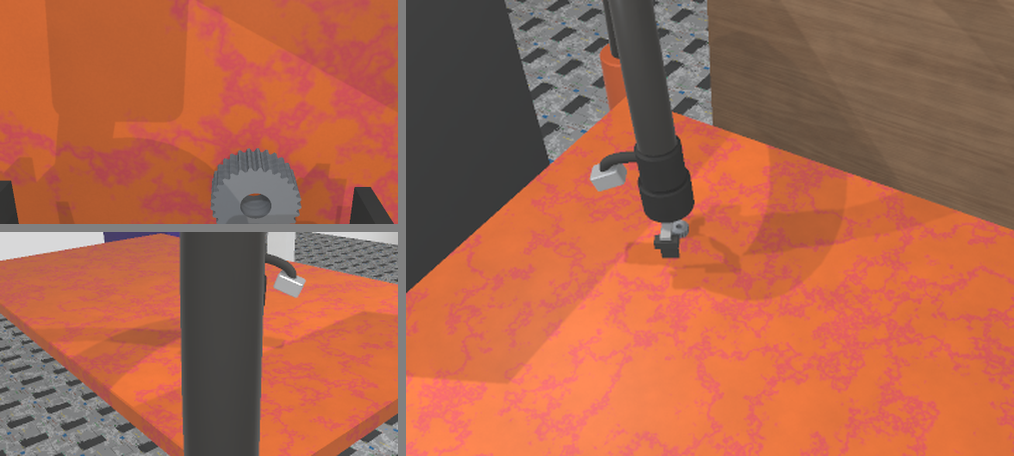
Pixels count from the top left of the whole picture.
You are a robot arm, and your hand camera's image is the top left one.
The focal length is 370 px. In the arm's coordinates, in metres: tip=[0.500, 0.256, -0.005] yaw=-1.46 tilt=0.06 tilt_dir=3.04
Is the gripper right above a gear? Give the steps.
Gear: at (258, 208)
Going straight down, the gripper lands at: (190, 171)
Offset right in the image ≈ 0.022 m
Offset up in the image ≈ -0.009 m
Image right, in the arm's axes = (cos(yaw), sin(yaw)) = (cos(-1.46), sin(-1.46)) = (0.111, -0.994)
Image up, in the arm's axes = (-sin(yaw), cos(yaw)) = (0.994, 0.111)
Move = offset right × image right + offset up × image up = 0.022 × (0.111, -0.994) + (-0.009) × (0.994, 0.111) = (-0.007, -0.023) m
New position = tip + move = (0.500, 0.256) + (-0.007, -0.023) = (0.493, 0.233) m
Distance to move = √((-0.007)² + (-0.023)²) = 0.024 m
Lined up (within 0.02 m)? 0.024 ≥ 0.02, so no
